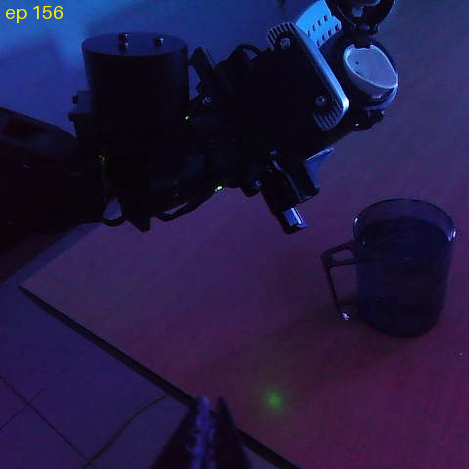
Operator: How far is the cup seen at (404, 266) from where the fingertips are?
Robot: Approx. 10.8 inches.
